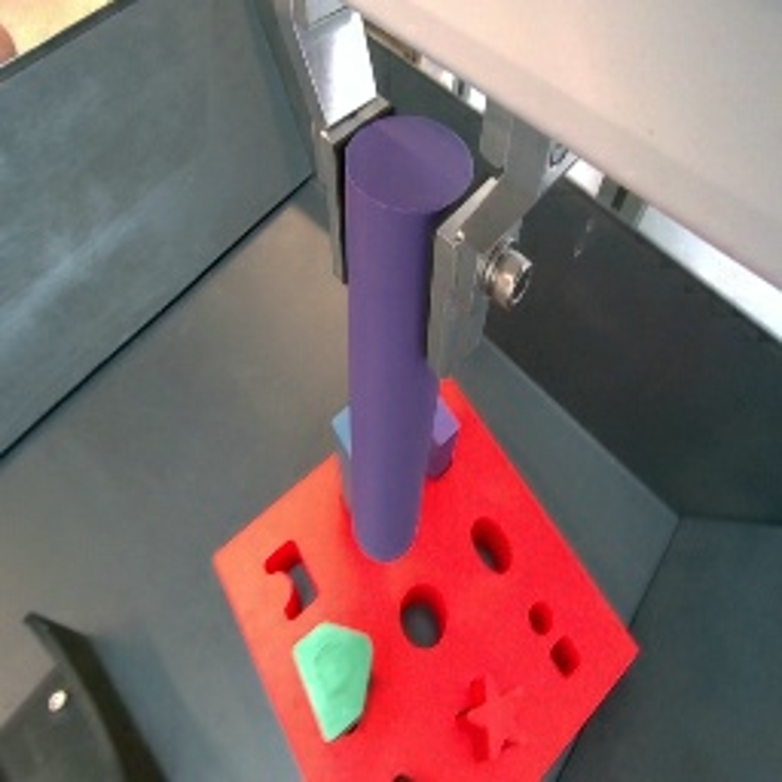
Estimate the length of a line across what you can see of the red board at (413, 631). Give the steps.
Actual span ≈ 23.3 cm
Endpoints: (281, 722), (558, 533)
Span in pixels = sqrt((558 - 281)^2 + (722 - 533)^2) = 335 px
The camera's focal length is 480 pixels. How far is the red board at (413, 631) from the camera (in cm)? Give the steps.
Depth = focal length * actual span / span in pixels = 480 * 23.3 / 335 = 33.4 cm
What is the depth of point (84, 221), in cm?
47.3
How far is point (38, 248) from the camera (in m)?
0.454
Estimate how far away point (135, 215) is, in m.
0.496
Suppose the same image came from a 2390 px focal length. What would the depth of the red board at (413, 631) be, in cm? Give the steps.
Depth = focal length * actual span / span in pixels = 2390 * 23.3 / 335 = 166.2 cm
